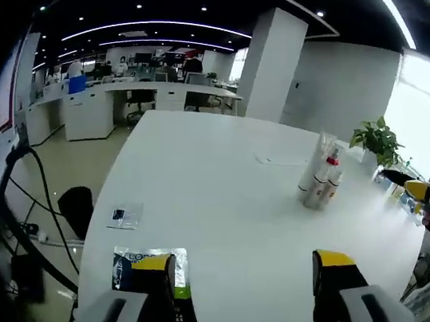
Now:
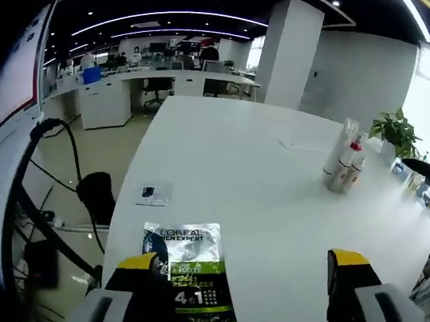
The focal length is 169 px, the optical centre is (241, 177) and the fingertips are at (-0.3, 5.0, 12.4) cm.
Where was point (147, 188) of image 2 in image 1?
[118, 211]
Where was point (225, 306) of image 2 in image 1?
out of view
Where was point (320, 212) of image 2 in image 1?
[295, 230]
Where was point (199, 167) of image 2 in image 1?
[170, 188]
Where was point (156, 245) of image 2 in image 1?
[125, 268]
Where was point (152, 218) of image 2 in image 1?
[122, 242]
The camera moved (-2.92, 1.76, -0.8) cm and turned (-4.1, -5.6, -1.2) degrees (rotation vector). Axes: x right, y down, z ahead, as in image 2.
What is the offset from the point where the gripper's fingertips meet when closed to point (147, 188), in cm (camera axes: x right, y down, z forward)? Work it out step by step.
Match in image 1: (118, 211)
Lens distortion: too large to triangulate
Estimated depth ≈ 28.4 cm
Right of the camera ≈ -17.7 cm
Down from the camera ≈ 2.0 cm
From the fingertips = (right, down, depth) - fingertips = (-17.7, 2.0, 28.4) - (-0.3, 5.0, 12.4) = (-17.4, -3.0, 16.0) cm
Would closing now pinch that exact spot? no
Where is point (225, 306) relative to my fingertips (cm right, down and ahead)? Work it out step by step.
Match in image 1: out of view, so can't triangulate
Estimated depth ≈ 15.9 cm
Right of the camera ≈ -1.9 cm
Down from the camera ≈ 15.4 cm
From the fingertips = (right, down, depth) - fingertips = (-1.9, 15.4, 15.9) - (-0.3, 5.0, 12.4) = (-1.6, 10.4, 3.5) cm
Would closing now pinch that exact spot? no
